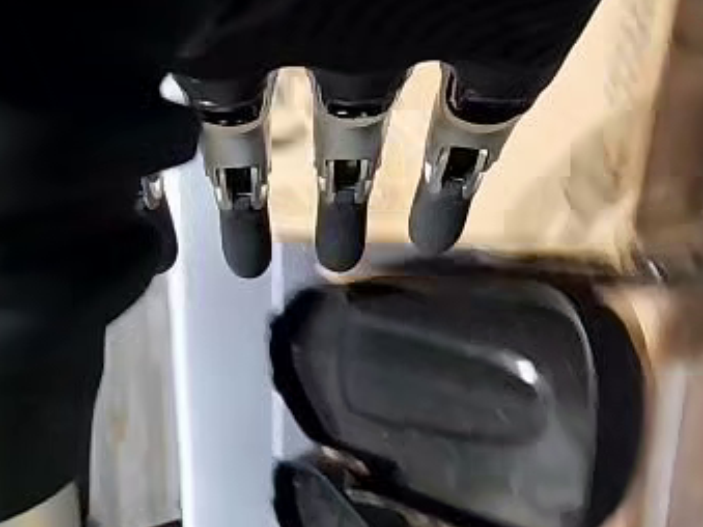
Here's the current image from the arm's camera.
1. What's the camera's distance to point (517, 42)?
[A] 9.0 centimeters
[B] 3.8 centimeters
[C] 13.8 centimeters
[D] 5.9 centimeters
A
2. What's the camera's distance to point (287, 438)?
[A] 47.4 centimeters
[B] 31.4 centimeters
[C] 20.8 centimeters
A
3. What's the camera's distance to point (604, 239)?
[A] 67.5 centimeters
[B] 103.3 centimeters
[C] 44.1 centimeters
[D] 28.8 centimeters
D
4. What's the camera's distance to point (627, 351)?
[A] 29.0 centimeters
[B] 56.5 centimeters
A
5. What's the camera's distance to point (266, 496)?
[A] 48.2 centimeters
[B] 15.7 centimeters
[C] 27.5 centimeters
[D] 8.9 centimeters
A
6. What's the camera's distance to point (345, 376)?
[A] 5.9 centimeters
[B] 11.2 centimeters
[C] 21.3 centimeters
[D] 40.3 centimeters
D
